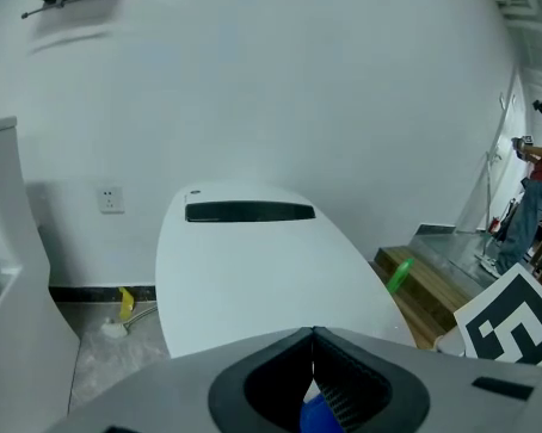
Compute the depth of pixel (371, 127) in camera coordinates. 24.3in.
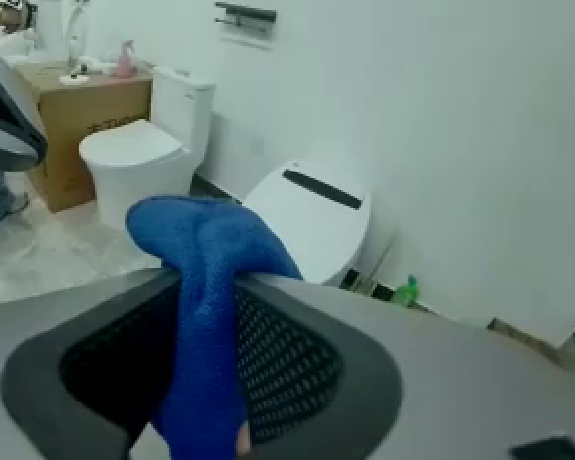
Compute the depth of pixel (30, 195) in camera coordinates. 49.8in.
